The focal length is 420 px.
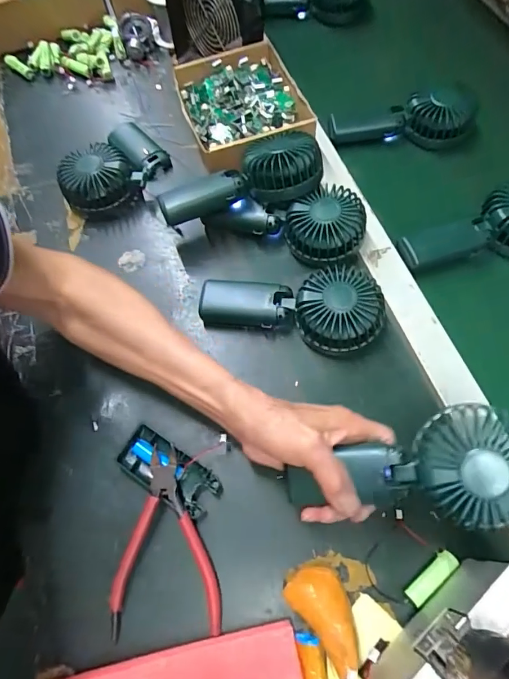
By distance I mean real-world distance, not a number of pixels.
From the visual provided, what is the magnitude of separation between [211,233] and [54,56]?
0.386m

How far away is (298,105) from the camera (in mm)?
507

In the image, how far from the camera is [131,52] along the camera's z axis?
60.5cm

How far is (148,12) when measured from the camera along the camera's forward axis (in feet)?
2.004

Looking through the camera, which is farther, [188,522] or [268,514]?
[268,514]

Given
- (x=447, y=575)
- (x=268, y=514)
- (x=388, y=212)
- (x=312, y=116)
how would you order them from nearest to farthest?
(x=447, y=575) < (x=312, y=116) < (x=268, y=514) < (x=388, y=212)

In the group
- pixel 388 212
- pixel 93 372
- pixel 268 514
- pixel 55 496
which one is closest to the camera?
pixel 55 496

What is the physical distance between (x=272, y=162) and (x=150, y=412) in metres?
0.286

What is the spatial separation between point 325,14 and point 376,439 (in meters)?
0.689

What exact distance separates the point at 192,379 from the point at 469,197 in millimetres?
503

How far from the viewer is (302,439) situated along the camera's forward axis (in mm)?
309

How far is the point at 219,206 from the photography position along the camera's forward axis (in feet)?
1.454

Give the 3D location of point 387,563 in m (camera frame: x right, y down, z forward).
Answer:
(0.112, 0.189, 0.354)

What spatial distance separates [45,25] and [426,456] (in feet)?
2.530

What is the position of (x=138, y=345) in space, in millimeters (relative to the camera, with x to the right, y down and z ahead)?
(-103, 5, 371)

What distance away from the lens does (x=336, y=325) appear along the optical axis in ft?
1.313

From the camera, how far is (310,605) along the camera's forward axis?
0.318m

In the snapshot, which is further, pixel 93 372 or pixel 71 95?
pixel 71 95

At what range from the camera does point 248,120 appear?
1.689 ft

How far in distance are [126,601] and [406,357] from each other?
330mm

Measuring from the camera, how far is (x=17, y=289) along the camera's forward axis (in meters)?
0.341

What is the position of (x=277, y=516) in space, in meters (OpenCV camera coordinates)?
(0.030, 0.230, 0.545)

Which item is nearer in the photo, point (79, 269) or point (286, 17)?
point (79, 269)
